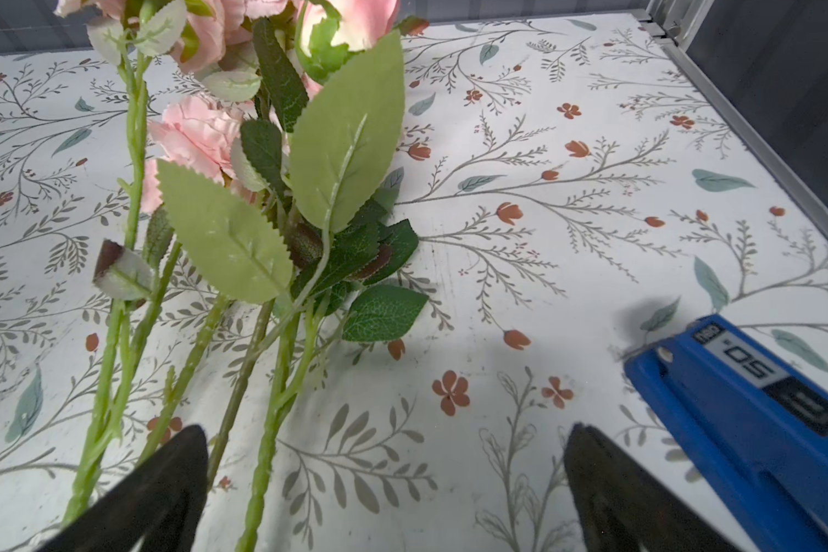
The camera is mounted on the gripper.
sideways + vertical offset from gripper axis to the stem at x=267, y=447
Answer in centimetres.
To line the gripper up with the stem at x=267, y=447 in its own frame, it should move 5.0 cm to the left and 4.7 cm down.
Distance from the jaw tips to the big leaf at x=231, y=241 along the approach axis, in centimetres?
Counting only the direction the gripper points, the big leaf at x=231, y=241 is ahead of the jaw tips by 5.1 cm.
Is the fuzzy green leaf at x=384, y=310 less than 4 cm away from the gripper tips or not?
Nope
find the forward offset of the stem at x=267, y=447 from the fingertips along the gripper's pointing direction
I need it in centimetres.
Along the gripper's pointing direction, the stem at x=267, y=447 lies ahead of the fingertips by 3.3 cm.
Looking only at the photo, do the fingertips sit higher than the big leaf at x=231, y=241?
Nope.
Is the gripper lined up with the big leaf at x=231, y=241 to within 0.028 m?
Nope
